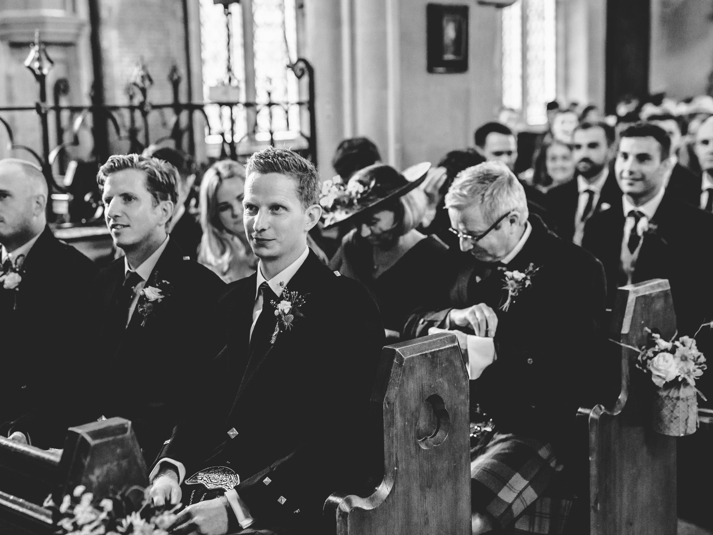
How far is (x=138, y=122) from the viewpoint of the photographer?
1202cm

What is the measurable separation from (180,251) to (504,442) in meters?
1.32

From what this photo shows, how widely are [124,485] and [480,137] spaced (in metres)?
5.42

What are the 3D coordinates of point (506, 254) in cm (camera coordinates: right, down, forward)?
(57, -5, 342)

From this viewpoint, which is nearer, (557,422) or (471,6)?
(557,422)

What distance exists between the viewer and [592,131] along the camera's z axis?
6.29 metres

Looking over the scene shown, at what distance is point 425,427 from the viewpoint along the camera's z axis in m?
2.51

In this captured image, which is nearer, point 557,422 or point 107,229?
point 557,422

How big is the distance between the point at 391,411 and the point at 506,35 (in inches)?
596

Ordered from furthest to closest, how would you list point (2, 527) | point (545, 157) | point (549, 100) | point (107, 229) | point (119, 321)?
point (549, 100)
point (545, 157)
point (107, 229)
point (119, 321)
point (2, 527)

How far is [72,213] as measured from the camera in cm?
738

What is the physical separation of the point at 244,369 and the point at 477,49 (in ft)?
19.9

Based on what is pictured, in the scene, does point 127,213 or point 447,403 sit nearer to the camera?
point 447,403

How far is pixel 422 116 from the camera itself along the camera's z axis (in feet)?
25.7

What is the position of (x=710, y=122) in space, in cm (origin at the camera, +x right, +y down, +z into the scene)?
(245, -100, 628)

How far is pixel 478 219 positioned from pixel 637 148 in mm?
1789

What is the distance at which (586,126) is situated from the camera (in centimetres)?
640

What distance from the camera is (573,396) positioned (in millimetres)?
3219

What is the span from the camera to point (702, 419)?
4.15 meters

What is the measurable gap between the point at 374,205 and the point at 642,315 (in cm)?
139

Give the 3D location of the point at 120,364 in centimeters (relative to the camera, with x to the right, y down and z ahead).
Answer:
(-79, 32, 300)

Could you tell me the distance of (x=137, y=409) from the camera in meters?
2.97

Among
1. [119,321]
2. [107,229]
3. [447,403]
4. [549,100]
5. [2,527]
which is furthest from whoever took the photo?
[549,100]
